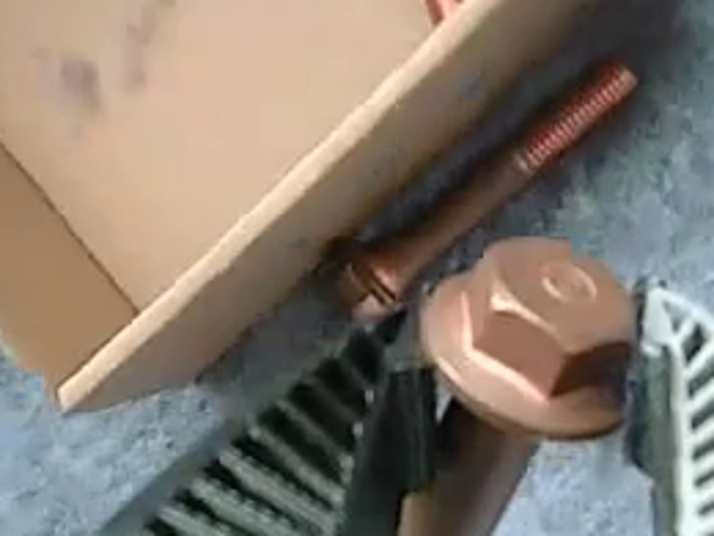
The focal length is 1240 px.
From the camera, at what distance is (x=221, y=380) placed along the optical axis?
0.277 m

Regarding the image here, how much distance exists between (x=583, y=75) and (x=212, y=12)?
0.083 m

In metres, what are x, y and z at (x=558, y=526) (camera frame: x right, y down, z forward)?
(0.041, 0.052, 0.253)

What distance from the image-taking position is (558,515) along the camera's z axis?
0.253 metres

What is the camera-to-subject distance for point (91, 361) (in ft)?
0.745

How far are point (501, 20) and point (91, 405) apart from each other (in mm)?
102

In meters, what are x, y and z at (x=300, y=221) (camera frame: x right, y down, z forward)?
(-0.010, -0.009, 0.229)

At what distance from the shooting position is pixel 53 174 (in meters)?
0.285

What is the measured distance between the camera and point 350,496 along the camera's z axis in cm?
10.3

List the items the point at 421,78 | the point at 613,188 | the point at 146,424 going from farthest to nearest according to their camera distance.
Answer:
the point at 146,424, the point at 613,188, the point at 421,78

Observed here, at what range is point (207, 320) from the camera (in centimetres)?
24.3

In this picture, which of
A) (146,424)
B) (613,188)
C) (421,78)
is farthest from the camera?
(146,424)

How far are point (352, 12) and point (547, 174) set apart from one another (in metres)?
0.054

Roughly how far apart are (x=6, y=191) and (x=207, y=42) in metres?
0.052

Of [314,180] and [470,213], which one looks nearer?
[314,180]

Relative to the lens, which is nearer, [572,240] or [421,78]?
[421,78]

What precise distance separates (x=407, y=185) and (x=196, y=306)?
5.5cm

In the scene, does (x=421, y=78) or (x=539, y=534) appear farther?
(x=539, y=534)

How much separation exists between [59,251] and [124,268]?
0.049 feet

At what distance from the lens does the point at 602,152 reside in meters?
0.248

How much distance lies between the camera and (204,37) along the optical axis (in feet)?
0.897

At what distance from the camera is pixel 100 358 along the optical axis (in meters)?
0.227

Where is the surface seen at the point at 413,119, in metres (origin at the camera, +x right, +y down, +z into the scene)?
(0.010, -0.027, 0.225)
